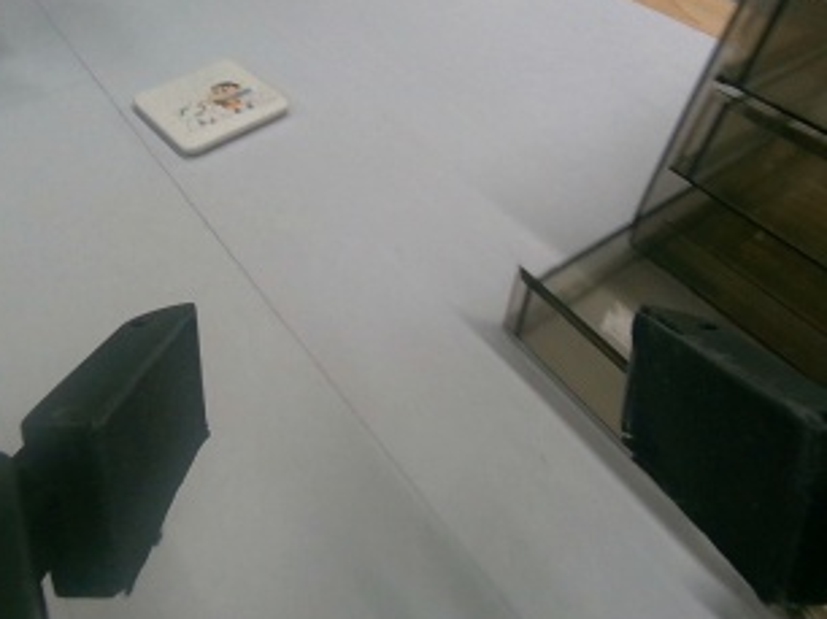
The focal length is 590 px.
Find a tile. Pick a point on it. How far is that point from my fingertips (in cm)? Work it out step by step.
Where the fingertips would meet: at (407, 341), depth ≈ 11.2 cm
Tile: at (212, 104), depth ≈ 27.8 cm
Forward = object depth − fingertip depth = 27.8 − 11.2 = 16.6 cm
Right of the fingertips ≈ -7.9 cm
Down from the fingertips ≈ -10.3 cm
Total distance = √(forward² + right² + down²) = √(16.6² + (-7.9)² + (-10.3)²) = 21.1 cm
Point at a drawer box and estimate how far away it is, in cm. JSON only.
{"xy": [763, 187], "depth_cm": 17.4}
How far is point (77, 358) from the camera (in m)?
0.197
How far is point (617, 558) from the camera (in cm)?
15.6
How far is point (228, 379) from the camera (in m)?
0.191
